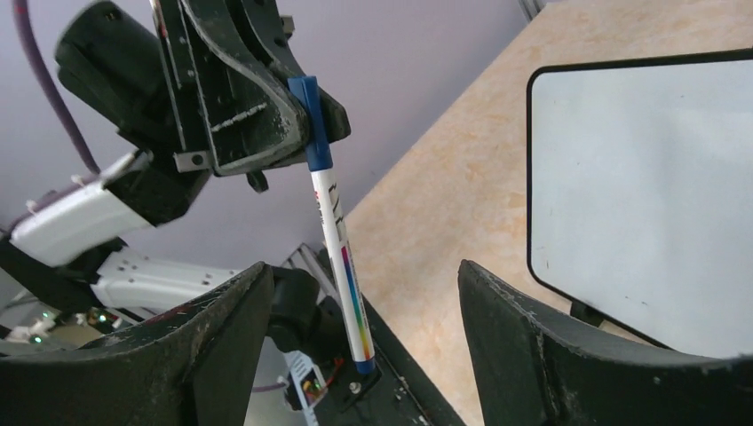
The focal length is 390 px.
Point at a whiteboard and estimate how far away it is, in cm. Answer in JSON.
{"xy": [641, 128], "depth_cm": 26.0}
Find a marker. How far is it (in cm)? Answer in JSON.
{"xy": [305, 88], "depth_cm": 16.1}
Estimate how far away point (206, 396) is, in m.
0.081
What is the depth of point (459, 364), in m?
0.417
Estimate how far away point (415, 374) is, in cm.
44.5
